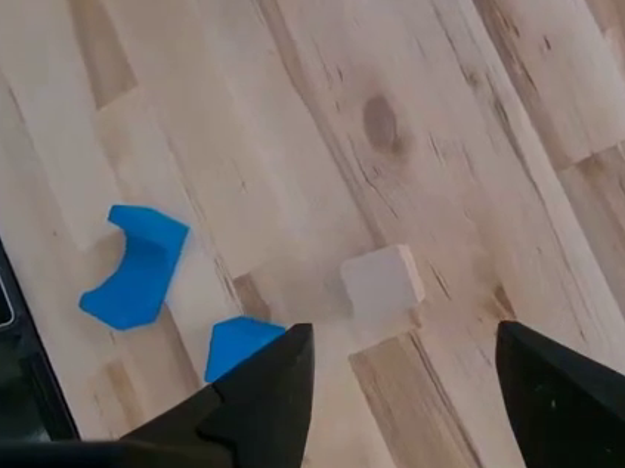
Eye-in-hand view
**how much further forward from the fingertips to the blue arch block @ (132,266)
[A] 15.6cm
[B] 7.3cm
[C] 3.4cm**
A

**What advance is still needed to bring the fingertips level with the plain wood cube @ (381,281)?
[A] 10.5cm
[B] 6.2cm
[C] 18.1cm
[D] 30.9cm**
A

**gripper to the blue arch block @ (132,266): go left or go right?
[A] right
[B] left**
B

**Looking at the image, how far left or right of the fingertips is the plain wood cube @ (381,281)?**
Left: 0.3cm

